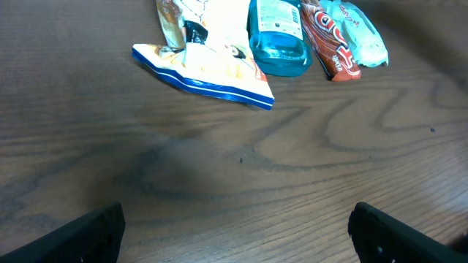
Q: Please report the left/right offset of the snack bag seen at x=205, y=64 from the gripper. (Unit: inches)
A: Maybe 1 in to the left.
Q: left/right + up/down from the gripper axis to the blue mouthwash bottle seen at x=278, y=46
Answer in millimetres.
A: Move 50 mm to the right and 41 mm up.
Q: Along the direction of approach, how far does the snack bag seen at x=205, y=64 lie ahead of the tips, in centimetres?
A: Close to 13 cm.
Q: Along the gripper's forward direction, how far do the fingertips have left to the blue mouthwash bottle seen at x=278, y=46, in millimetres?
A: About 216 mm along the axis.
